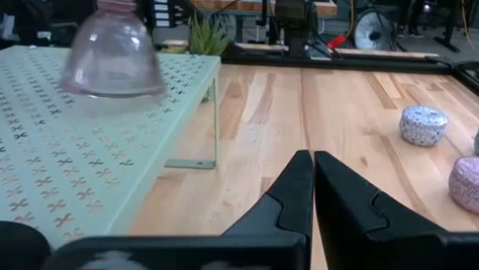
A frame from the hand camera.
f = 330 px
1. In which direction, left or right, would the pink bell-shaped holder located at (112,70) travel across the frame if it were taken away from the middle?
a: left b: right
a: left
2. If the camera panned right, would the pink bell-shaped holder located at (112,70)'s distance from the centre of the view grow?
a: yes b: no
a: yes
